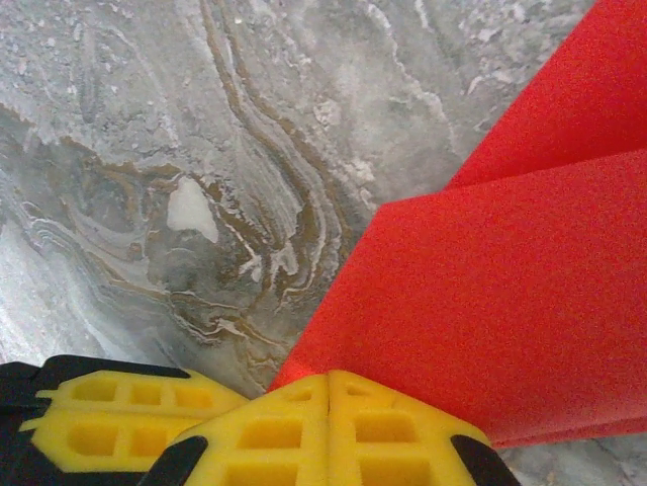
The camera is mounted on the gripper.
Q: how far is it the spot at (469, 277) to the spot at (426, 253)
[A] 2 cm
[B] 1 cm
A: [B]
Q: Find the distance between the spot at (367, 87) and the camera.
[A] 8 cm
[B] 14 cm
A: [A]
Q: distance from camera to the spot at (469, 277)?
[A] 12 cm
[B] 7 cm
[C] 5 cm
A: [B]
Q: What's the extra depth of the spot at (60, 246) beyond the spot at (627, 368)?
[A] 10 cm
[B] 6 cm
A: [A]
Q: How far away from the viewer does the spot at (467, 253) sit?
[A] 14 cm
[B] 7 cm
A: [B]
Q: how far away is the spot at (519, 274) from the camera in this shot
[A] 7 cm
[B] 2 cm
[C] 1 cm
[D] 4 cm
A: [A]
